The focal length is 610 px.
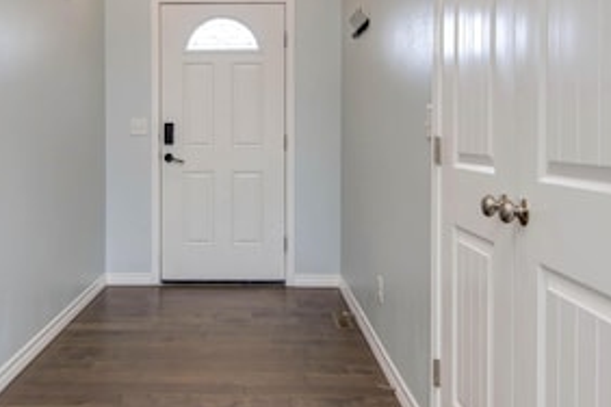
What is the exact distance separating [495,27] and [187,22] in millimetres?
2972

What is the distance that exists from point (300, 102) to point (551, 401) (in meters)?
3.13

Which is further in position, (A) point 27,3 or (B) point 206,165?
(B) point 206,165

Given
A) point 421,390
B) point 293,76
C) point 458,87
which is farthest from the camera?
point 293,76

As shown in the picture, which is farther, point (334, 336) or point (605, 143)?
point (334, 336)

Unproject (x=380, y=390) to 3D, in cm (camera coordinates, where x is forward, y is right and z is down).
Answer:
(259, 28, 74)

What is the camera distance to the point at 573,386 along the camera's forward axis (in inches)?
47.3

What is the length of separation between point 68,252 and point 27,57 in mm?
1193

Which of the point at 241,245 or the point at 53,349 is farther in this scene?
the point at 241,245

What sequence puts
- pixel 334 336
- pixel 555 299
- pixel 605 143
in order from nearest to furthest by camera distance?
pixel 605 143 < pixel 555 299 < pixel 334 336

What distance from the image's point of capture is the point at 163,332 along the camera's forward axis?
10.6 feet

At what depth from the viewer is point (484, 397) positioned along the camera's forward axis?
1645 millimetres

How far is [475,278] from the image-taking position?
5.49 feet

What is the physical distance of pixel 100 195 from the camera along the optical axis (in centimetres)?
400

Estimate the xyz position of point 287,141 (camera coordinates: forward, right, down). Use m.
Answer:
(4.19, -0.15, -0.44)

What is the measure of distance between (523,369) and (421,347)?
0.81m

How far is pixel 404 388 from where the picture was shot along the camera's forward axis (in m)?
2.43

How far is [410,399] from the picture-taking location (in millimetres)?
2327

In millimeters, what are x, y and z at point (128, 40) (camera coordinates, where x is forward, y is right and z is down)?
(3994, -1227, -1133)

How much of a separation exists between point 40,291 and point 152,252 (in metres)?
1.35

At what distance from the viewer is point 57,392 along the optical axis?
241 cm

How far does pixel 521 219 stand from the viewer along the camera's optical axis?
1.37 metres

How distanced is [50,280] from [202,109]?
1.65m
